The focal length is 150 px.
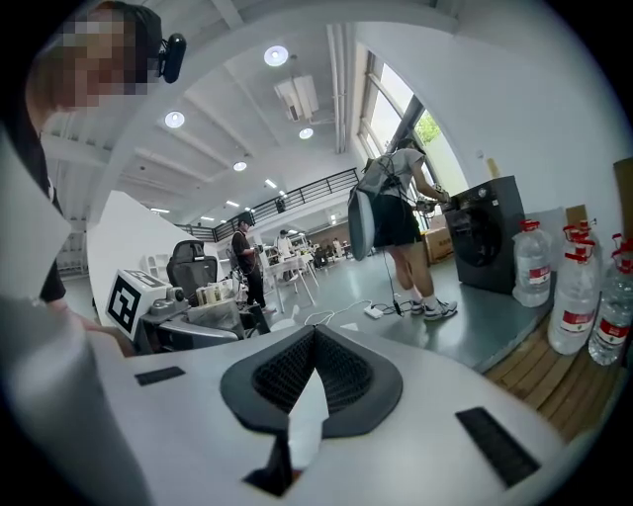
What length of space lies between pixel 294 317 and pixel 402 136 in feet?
13.649

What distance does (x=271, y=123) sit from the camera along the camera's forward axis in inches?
172.71

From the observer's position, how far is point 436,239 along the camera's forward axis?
1.905 m

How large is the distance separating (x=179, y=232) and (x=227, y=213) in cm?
354.0

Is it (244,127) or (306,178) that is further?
(306,178)

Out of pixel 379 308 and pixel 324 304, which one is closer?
pixel 379 308

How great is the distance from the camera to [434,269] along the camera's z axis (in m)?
1.758

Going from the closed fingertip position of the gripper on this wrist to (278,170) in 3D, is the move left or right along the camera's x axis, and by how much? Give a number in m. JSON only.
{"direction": "left", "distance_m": 1.624}

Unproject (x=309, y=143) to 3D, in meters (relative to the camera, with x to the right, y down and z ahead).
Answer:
(-0.217, -4.873, 5.803)

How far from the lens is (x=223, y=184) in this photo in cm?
617.0

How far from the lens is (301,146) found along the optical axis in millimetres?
5891

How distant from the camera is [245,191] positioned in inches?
255.20

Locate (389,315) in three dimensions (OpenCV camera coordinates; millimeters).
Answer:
(696, 588, 1233)

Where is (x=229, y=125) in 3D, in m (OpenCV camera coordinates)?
(-3.023, -4.597, 3.949)

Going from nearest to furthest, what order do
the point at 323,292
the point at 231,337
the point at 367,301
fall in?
the point at 231,337, the point at 367,301, the point at 323,292

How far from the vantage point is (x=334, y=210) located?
256.34 inches

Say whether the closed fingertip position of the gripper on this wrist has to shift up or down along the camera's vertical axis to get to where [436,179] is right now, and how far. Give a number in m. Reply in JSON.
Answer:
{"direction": "up", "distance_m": 1.452}

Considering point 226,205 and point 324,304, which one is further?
point 226,205

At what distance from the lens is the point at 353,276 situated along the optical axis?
125.53 inches

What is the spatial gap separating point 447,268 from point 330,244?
533.8 centimetres

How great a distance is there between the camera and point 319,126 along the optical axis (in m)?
4.904

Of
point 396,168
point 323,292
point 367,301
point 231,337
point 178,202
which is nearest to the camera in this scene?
point 231,337

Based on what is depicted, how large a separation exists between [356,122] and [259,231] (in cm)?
602.2

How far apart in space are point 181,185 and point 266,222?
188.74 inches

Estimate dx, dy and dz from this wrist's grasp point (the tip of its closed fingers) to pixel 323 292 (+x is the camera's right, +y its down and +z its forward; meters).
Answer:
(0.192, 0.686, 2.603)

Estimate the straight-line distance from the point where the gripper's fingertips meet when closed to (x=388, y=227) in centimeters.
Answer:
98.7

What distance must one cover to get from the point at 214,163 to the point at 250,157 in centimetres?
171.6
